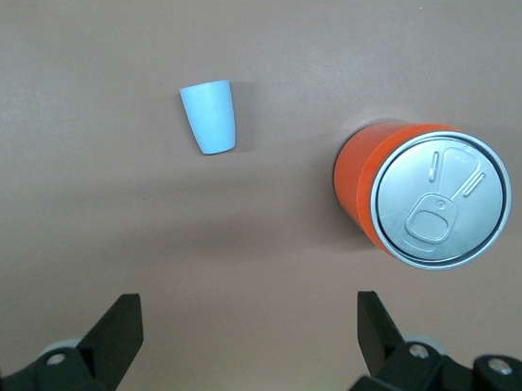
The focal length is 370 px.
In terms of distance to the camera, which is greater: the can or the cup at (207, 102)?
cup
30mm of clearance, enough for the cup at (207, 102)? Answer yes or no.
No.
